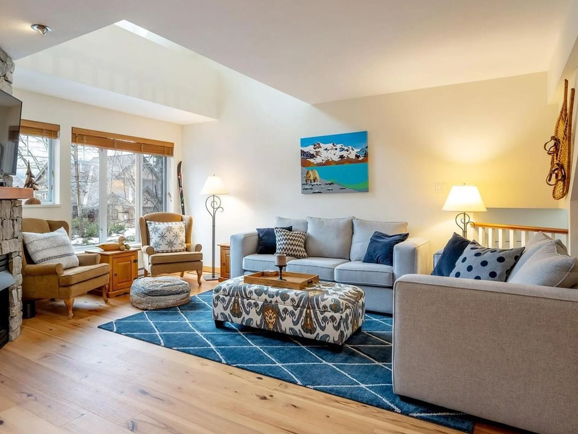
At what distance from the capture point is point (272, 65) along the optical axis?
3677 millimetres

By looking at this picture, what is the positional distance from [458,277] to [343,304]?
0.82 metres

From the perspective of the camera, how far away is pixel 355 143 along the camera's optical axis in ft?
16.5

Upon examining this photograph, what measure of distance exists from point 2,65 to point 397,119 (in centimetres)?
406

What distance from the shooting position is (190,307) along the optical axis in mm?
4109

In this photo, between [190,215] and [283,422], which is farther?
[190,215]

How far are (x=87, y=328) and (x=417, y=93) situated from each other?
4.27 m

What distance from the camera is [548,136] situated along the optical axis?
4.14 meters

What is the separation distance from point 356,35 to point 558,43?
165cm

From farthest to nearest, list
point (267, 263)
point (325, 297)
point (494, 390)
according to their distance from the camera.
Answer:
point (267, 263) → point (325, 297) → point (494, 390)

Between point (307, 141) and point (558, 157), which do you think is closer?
point (558, 157)

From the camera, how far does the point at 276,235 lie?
4.90 meters

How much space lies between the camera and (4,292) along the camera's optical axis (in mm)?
3034

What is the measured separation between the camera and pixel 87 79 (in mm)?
3958

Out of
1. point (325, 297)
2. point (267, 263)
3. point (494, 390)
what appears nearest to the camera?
point (494, 390)

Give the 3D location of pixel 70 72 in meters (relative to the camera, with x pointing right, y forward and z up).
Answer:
(-2.22, 3.78, 1.47)

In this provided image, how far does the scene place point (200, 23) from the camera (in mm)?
2714

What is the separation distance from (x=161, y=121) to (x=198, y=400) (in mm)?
4702

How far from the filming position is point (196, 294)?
4698 millimetres

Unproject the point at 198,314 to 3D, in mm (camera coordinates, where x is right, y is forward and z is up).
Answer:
(-895, 3870, -955)

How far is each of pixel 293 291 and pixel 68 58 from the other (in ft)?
10.5

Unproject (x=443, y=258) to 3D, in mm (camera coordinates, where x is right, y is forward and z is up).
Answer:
(1148, 3076, -304)

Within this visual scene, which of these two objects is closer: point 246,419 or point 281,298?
point 246,419
